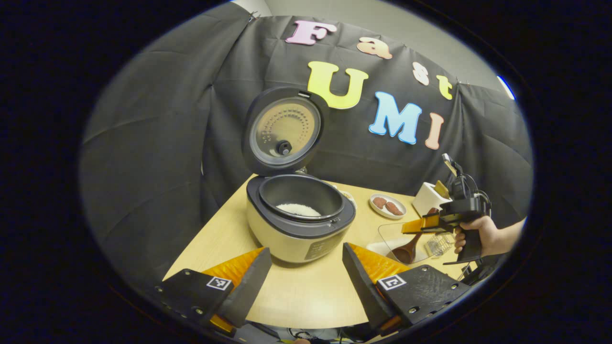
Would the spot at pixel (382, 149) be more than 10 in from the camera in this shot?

Yes.

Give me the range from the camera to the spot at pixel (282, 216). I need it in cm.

About 28.4 cm.

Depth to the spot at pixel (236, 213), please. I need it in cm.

About 45.8 cm.

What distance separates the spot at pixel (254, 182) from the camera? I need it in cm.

About 38.9 cm.

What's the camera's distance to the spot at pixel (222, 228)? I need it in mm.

About 371 mm.

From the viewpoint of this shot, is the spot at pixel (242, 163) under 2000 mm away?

Yes.

